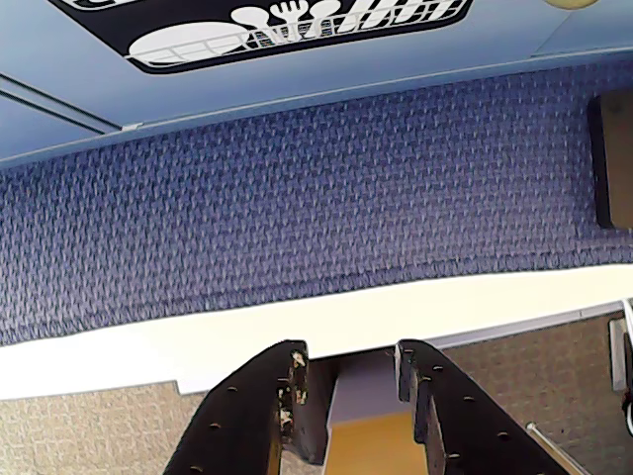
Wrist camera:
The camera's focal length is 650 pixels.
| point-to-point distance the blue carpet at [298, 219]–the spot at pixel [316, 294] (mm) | 39 |
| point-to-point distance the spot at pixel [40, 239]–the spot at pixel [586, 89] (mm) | 283 |
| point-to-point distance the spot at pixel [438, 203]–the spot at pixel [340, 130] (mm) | 59 |
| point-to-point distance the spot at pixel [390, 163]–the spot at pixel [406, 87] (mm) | 37 |
